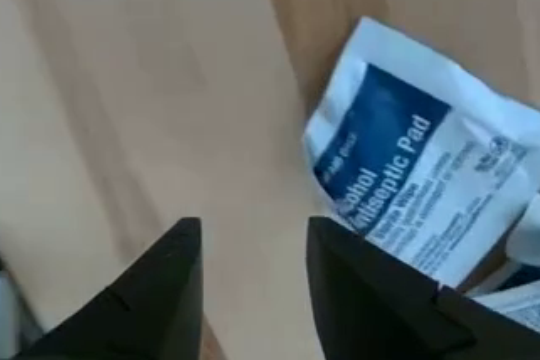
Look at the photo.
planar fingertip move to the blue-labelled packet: Right: 3.4 centimeters / up: 1.0 centimeters
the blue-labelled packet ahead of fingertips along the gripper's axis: 0.8 centimeters
